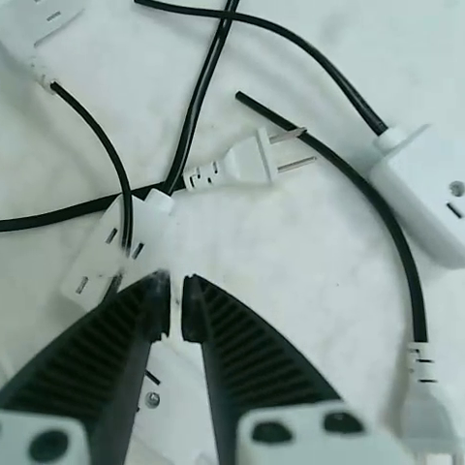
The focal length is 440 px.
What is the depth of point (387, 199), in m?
0.167
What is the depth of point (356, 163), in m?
0.178
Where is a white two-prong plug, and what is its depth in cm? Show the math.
Pixel: (247, 165)
Endpoints: (237, 143), (261, 185)
Span in pixels = sqrt((261 - 237)^2 + (185 - 143)^2) = 48 px
Real span ≈ 1.9 cm
Depth = focal length * real span / span in pixels = 440 * 1.9 / 48 = 17.4 cm
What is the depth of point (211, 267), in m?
0.178
